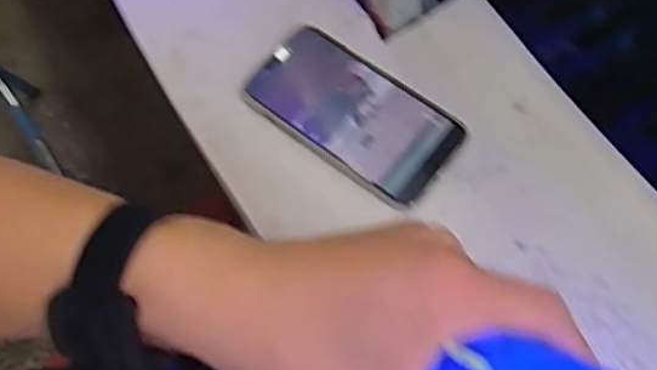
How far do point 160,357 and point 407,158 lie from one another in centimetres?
25.0

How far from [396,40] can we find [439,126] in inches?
3.41

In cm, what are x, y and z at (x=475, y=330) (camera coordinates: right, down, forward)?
(5.2, 5.0, 24.3)

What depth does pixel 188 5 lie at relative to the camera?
0.569m

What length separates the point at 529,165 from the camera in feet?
1.583

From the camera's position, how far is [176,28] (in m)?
0.559

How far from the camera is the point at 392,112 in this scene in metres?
0.496

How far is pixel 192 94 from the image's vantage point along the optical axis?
531 mm

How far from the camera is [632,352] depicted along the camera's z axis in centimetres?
42.7

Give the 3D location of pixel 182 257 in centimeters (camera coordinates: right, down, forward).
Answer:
(-5.5, 2.7, 26.7)

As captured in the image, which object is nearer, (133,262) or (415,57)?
(133,262)

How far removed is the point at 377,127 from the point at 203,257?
250 millimetres

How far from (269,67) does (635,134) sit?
311mm

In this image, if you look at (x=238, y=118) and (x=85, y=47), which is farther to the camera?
(x=85, y=47)

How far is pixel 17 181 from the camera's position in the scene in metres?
0.287

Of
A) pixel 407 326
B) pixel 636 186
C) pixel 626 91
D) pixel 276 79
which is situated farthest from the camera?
pixel 626 91

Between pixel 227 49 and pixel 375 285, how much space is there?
0.339 m

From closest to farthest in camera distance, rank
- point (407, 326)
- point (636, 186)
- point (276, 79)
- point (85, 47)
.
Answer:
1. point (407, 326)
2. point (636, 186)
3. point (276, 79)
4. point (85, 47)

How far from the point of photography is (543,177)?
18.82 inches

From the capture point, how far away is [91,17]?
57.55 inches

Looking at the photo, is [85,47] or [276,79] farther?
[85,47]

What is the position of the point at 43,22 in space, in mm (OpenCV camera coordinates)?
(-604, -348, 1458)

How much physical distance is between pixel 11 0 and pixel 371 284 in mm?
1471
